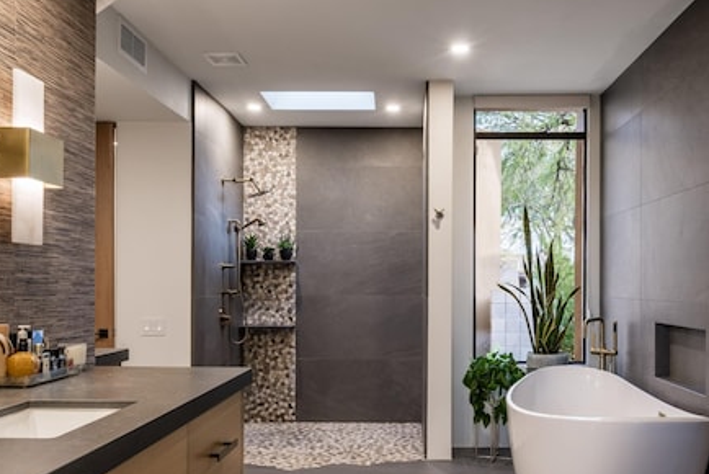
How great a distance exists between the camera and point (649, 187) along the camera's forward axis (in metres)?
3.78

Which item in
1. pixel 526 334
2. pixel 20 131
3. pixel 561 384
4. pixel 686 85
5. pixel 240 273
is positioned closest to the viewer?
pixel 20 131

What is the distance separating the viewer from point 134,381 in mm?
2081

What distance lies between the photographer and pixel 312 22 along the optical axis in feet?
11.8

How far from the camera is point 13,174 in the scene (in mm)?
2169

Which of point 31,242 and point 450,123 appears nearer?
point 31,242

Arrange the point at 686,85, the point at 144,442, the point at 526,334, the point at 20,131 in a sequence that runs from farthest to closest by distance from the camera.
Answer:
the point at 526,334, the point at 686,85, the point at 20,131, the point at 144,442

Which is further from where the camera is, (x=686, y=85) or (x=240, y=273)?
(x=240, y=273)

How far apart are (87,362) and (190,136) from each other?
2.22m

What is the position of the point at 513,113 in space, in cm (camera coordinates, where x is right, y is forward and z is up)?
(121, 495, 93)

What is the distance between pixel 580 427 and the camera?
2.78 metres

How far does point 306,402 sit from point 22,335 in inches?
150

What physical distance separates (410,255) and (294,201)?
113 cm

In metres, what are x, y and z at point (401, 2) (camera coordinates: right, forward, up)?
(0.24, 3.32, 1.16)

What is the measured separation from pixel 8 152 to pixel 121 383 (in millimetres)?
809

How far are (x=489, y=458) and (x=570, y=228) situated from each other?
180cm

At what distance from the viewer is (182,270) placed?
4.47 m

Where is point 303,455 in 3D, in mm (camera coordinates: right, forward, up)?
(-367, 4649, -1567)

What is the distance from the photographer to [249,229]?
591 centimetres

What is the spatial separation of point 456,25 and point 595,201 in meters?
1.92

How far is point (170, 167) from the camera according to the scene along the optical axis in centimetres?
454

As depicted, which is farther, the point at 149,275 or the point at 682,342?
the point at 149,275

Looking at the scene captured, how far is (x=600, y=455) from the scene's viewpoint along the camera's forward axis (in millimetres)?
2723
